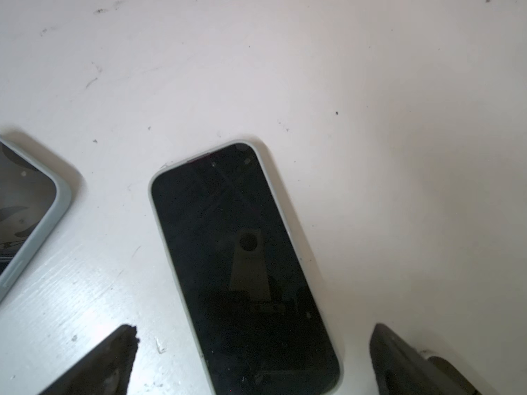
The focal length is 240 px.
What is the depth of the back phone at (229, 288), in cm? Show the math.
Real size ~ 7.2 cm
Edge pixels: (185, 305), (299, 262)
Size in the image = sqrt((299 - 185)**2 + (305 - 262)**2) = 122 px
Depth = focal length * real size / size in the image = 240 * 7.2 / 122 = 14.2 cm
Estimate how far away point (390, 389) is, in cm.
8.2
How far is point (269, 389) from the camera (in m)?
0.13
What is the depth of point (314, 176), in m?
0.16
